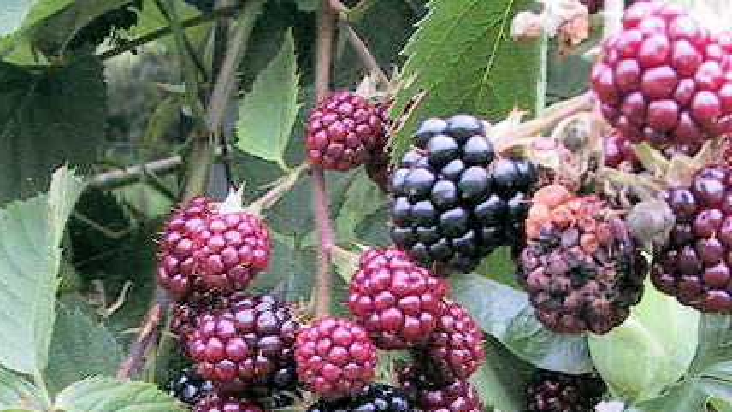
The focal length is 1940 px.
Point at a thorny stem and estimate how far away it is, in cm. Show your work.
Position in the image: (539, 122)
Opposite edges: (493, 142), (594, 98)
Size in pixels = sqrt((594 - 493)^2 + (142 - 98)^2) = 110 px
Physical size: about 1.6 cm
Depth = focal length * physical size / size in pixels = 1940 * 1.6 / 110 = 28.2 cm
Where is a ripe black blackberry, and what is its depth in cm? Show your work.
Position in the image: (457, 195)
Opposite edges: (448, 269), (466, 115)
Size in pixels = sqrt((466 - 448)^2 + (269 - 115)^2) = 155 px
Physical size: about 2.3 cm
Depth = focal length * physical size / size in pixels = 1940 * 2.3 / 155 = 28.8 cm
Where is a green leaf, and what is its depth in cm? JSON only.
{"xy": [11, 274], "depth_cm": 36.0}
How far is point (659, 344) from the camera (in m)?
0.347
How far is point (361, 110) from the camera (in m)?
0.352
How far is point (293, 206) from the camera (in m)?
0.403
